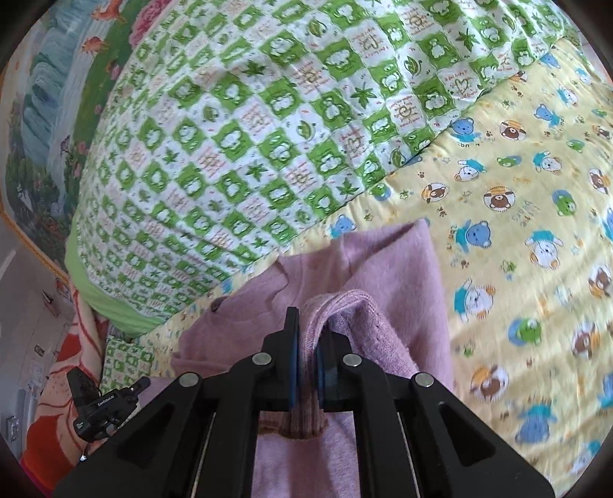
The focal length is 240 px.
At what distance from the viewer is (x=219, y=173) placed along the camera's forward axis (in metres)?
0.279

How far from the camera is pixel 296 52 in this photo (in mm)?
179

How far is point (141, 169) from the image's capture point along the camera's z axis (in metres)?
0.267

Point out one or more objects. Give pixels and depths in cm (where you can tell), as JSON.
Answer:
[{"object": "sweater", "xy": [387, 268], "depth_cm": 18.7}, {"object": "red patterned cloth", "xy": [57, 402]}]

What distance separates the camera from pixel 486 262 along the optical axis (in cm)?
14.7

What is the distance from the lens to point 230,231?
0.348 metres

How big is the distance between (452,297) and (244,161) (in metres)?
0.267

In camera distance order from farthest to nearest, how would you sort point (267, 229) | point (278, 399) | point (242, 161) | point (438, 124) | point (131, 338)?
point (131, 338), point (267, 229), point (242, 161), point (438, 124), point (278, 399)

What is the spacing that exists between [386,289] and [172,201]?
304mm

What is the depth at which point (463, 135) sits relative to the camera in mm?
196

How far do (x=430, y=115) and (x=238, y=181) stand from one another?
249 mm

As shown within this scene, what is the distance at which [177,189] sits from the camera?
11.38 inches

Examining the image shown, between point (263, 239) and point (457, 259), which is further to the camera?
point (263, 239)

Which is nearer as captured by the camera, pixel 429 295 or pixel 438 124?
pixel 429 295

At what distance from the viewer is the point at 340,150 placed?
26.0 cm

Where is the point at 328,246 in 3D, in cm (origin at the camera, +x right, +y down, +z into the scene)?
(3.0, -0.7, 28.5)

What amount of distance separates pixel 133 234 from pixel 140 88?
0.251 meters

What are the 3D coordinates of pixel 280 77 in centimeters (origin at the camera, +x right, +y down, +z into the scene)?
(-2.7, -19.4, 20.8)
